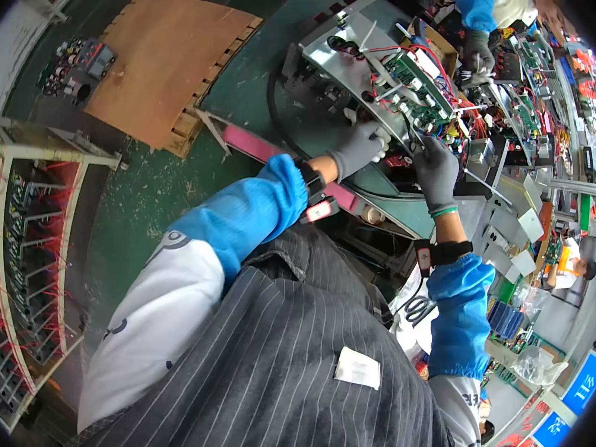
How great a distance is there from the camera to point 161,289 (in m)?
0.182

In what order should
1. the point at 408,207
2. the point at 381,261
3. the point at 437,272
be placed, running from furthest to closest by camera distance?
the point at 381,261
the point at 408,207
the point at 437,272

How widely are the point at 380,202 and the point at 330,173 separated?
1.028ft

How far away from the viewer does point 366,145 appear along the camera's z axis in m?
0.348

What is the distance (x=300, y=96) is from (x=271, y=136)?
0.426 ft

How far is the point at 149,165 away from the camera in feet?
3.473

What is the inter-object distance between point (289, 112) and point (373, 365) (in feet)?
1.713

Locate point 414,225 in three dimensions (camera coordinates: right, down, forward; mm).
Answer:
(352, 8, 623)

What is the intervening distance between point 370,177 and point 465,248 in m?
0.314

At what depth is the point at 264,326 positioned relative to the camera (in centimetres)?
17.9

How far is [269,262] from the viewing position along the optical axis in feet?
1.142

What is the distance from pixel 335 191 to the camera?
3.334ft

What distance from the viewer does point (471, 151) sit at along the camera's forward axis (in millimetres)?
366

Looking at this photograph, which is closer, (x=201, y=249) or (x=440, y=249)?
(x=201, y=249)

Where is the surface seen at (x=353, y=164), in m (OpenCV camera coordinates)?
(0.087, -0.091, 0.343)

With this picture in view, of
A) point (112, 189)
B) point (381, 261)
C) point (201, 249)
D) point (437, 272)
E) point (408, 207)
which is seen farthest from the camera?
point (112, 189)

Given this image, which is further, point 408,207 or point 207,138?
point 207,138

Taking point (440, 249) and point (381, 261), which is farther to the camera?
point (381, 261)

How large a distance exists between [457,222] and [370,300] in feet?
0.664

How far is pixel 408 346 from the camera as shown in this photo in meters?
0.635

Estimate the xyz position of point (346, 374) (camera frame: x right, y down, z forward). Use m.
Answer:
(0.042, 0.125, 0.157)

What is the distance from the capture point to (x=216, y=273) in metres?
0.229

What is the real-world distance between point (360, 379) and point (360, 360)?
0.064 feet
